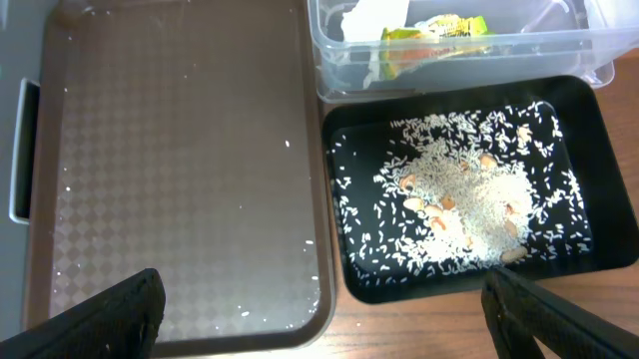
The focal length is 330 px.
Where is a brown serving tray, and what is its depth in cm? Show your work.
Position in the image: (181, 182)
Opposite edges: (34, 178), (323, 178)
Span in the image = 323 - 34 = 289 px
Physical span ~ 30.0 cm
Depth = focal length * physical span / span in the image = 330 * 30.0 / 289 = 34.3 cm
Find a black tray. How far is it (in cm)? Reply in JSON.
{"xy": [564, 91], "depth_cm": 33.1}
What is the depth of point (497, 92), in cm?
33.0
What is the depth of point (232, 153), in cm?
34.7
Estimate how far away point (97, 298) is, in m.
0.076
